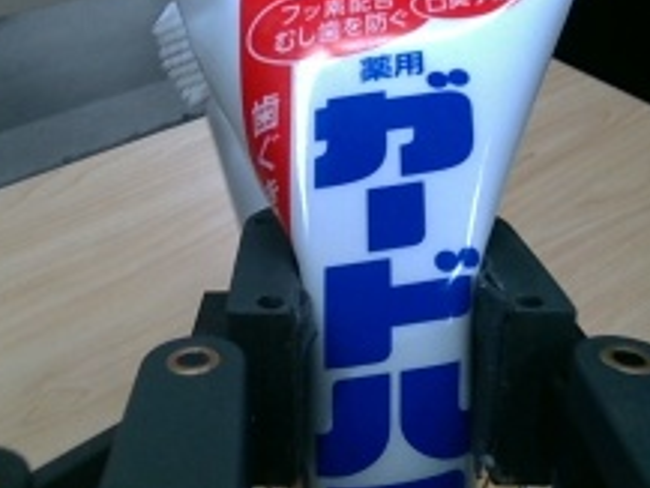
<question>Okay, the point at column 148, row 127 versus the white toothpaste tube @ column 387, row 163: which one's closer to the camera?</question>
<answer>The white toothpaste tube @ column 387, row 163.</answer>
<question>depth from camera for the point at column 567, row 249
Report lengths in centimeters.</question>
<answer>40.7 cm.</answer>
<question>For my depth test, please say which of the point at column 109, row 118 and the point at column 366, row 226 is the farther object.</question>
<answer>The point at column 109, row 118.</answer>
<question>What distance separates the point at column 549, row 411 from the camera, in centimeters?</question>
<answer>8.0 cm.</answer>
